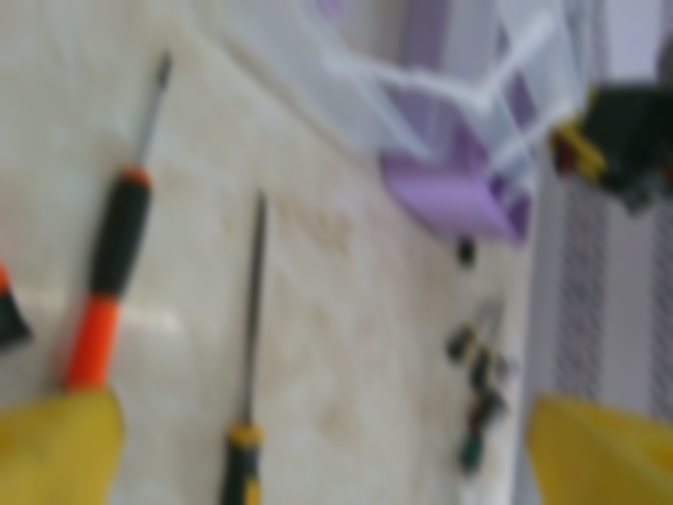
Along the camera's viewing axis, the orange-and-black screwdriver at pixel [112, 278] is 0.151 m out.
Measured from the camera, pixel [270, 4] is 0.192 m away.
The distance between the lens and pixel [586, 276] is 0.782 m.
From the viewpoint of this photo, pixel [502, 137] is 0.259 m away.
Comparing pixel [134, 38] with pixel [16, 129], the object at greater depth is pixel [134, 38].
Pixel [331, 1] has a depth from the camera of 0.257 m.
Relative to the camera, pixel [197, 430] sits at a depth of 0.197 m.
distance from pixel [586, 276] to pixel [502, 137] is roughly 0.627 m
